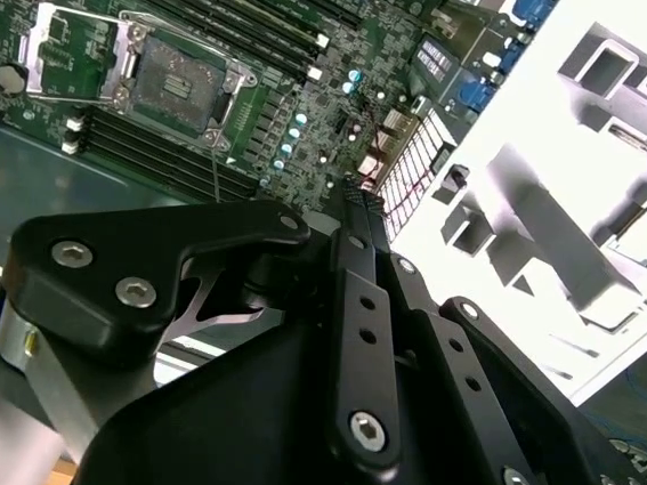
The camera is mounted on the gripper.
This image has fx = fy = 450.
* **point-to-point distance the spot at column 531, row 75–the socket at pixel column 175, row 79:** 247 mm
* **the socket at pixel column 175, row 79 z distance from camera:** 327 mm
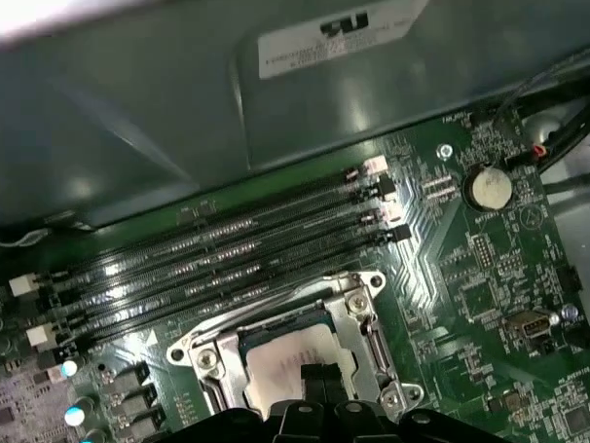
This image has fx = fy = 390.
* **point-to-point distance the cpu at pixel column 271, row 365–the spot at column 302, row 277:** 40 mm
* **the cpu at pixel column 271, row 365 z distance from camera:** 164 mm
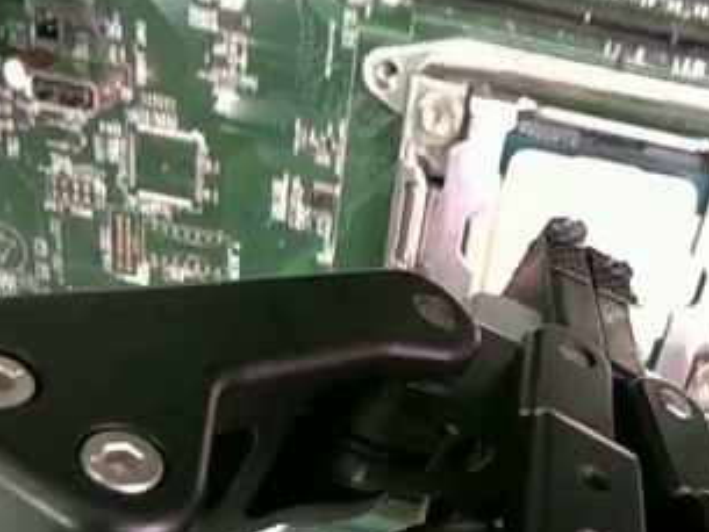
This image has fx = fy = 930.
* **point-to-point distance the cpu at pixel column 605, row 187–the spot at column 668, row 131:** 16 mm
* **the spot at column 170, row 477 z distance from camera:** 74 mm
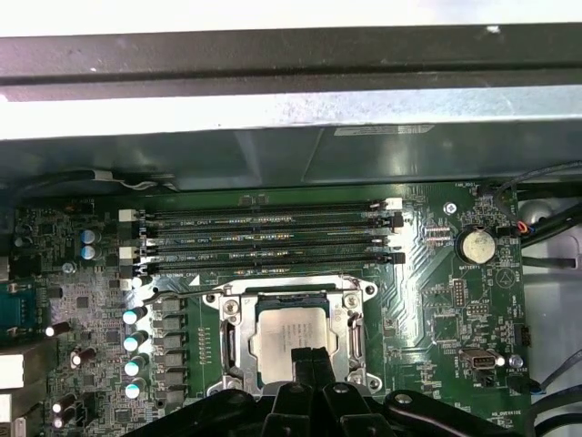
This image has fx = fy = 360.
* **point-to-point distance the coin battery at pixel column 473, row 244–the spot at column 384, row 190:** 61 mm
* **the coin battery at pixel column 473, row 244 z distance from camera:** 213 mm
